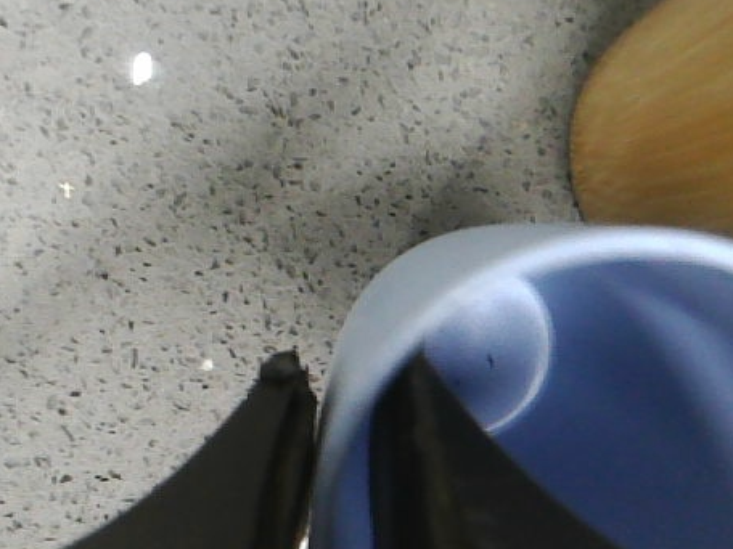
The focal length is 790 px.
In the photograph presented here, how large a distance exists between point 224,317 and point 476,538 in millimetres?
143

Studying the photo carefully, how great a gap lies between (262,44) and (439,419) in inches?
5.44

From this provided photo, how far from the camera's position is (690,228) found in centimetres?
14.7

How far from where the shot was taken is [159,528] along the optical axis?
0.069 meters

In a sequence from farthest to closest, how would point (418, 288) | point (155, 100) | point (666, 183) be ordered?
point (155, 100) → point (666, 183) → point (418, 288)

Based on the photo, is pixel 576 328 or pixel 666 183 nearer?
pixel 666 183

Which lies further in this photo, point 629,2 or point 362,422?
point 629,2

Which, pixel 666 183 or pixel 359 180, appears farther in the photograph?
pixel 359 180

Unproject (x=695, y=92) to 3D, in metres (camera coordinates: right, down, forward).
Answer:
(0.057, -0.032, 0.136)

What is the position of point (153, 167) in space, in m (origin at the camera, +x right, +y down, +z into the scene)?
(-0.055, -0.028, 0.201)

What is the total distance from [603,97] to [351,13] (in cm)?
6.8

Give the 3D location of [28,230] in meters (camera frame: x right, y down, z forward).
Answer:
(-0.087, -0.011, 0.202)

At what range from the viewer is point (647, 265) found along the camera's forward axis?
141 mm

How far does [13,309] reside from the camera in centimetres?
20.2

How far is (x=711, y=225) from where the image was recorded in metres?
0.139

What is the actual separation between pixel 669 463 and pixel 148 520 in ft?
0.348

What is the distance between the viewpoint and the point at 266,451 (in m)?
0.084

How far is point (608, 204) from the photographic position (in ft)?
0.591

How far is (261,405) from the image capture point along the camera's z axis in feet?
0.318

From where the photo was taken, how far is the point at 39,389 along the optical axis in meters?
0.203

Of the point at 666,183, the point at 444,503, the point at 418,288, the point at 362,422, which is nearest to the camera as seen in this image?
the point at 444,503

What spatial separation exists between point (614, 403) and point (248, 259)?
0.312 ft

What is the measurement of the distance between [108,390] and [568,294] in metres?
0.117
